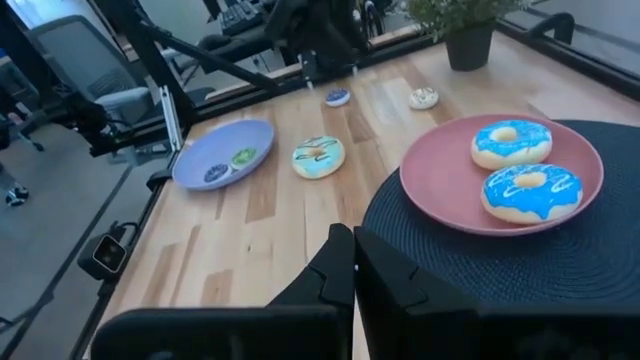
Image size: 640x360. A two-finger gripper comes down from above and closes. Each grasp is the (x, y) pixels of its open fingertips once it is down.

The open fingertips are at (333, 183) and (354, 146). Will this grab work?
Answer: No

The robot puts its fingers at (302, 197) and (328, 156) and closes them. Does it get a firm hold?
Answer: No

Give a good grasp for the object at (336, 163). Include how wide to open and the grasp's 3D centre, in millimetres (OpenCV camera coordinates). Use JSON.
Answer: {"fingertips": [[293, 173], [348, 151]], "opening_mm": 90, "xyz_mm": [-1, -29, 492]}

